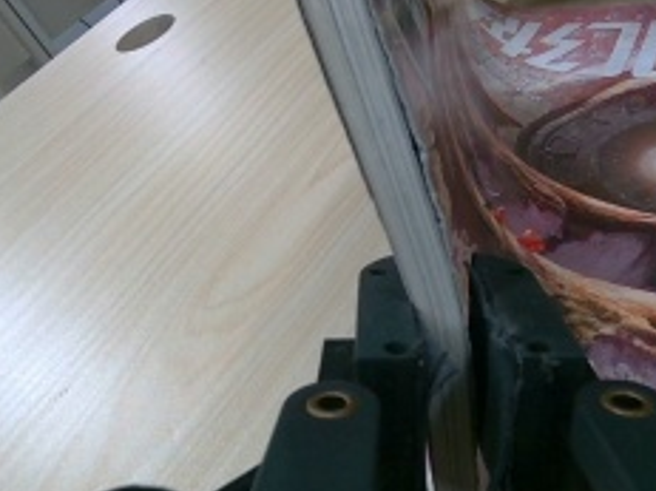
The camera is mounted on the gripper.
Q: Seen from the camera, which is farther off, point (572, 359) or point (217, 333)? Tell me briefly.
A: That's point (217, 333).
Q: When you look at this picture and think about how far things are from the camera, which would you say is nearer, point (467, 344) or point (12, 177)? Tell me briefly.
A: Point (467, 344) is nearer.
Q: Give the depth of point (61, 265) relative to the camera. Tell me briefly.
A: Roughly 12.1 inches from the viewpoint.
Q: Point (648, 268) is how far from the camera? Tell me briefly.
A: 6.6 inches.
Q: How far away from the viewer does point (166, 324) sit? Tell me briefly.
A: Point (166, 324) sits about 9.8 inches away.
